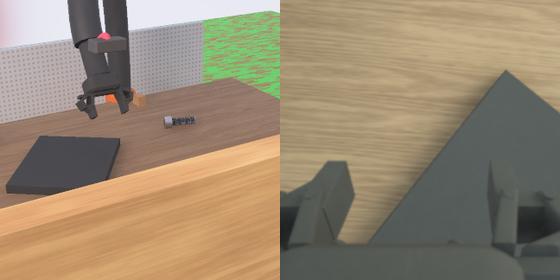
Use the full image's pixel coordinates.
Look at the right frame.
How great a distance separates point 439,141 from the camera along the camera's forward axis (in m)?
0.273

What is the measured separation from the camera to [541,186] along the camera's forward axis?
0.811 ft

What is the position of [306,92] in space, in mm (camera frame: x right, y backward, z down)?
(-104, -281, -44)

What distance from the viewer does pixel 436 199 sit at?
0.832 ft

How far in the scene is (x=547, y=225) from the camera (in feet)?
0.349

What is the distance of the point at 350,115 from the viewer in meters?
0.278

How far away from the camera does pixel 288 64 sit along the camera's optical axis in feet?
0.924

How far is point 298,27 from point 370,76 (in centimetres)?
8.0

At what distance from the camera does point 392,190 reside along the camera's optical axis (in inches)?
10.89

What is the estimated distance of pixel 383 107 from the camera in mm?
276

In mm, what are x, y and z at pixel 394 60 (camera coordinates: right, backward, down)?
(-24, -275, -75)
